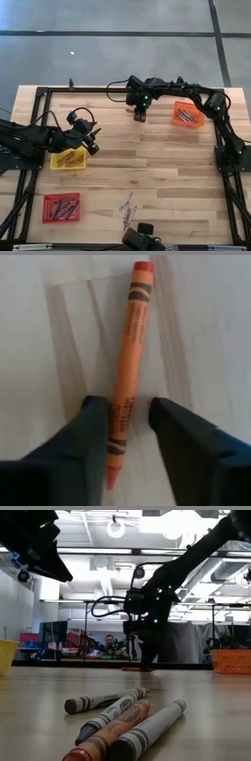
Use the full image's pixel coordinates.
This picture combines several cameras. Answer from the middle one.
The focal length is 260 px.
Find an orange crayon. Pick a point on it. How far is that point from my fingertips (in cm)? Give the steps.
Where the fingertips would meet: pixel (137, 406), depth ≈ 10.9 cm
Orange crayon: pixel (129, 378), depth ≈ 7.8 cm
Ahead = object depth − fingertip depth = 7.8 − 10.9 = -3.1 cm
Right of the fingertips ≈ -0.5 cm
Down from the fingertips ≈ -1.4 cm
Distance = √(ahead² + right² + down²) = √((-3.1)² + (-0.5)² + (-1.4)²) = 3.4 cm
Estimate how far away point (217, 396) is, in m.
0.087
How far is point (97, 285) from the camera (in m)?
0.079
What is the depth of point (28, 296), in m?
0.081
